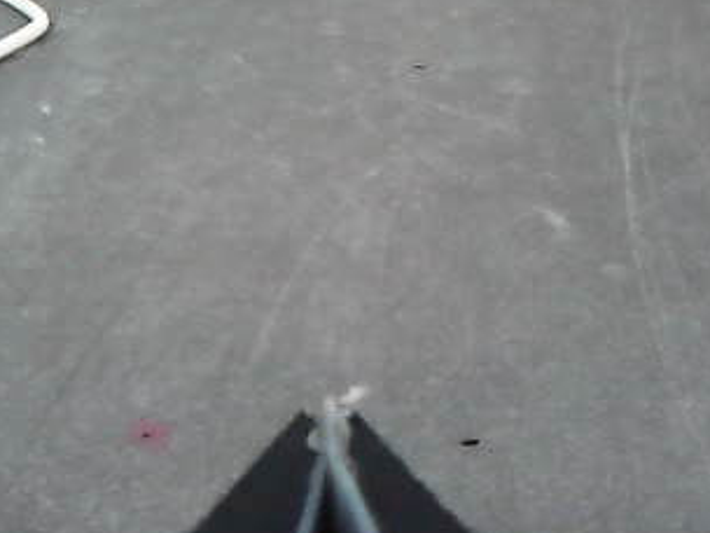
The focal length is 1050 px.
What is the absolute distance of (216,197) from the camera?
0.39 meters

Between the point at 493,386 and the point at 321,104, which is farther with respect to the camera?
the point at 321,104

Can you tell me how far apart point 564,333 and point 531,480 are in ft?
0.21

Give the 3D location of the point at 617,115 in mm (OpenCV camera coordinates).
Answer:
(113, -65, 451)

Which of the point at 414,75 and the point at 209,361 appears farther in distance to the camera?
the point at 414,75

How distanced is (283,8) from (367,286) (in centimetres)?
23.6

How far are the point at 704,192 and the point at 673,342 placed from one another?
0.10 metres

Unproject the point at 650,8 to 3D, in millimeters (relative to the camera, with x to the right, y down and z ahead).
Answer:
(155, -136, 551)

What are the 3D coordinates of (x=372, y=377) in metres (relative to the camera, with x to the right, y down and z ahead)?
(0.005, 0.033, 0.311)

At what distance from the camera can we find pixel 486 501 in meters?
0.27

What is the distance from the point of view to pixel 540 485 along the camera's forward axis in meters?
0.28

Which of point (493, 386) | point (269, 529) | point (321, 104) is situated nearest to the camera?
point (269, 529)

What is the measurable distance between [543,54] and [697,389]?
0.760 ft

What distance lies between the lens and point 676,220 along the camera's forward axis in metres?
0.38

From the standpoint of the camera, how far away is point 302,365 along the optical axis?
313 millimetres

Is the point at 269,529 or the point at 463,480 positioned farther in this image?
the point at 463,480

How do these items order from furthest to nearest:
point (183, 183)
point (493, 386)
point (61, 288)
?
point (183, 183)
point (61, 288)
point (493, 386)

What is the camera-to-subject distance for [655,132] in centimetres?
44.0

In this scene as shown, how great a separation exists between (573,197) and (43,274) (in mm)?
193

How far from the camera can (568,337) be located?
1.076 feet

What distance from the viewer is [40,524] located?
0.26m

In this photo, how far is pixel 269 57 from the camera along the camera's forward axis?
0.48 metres
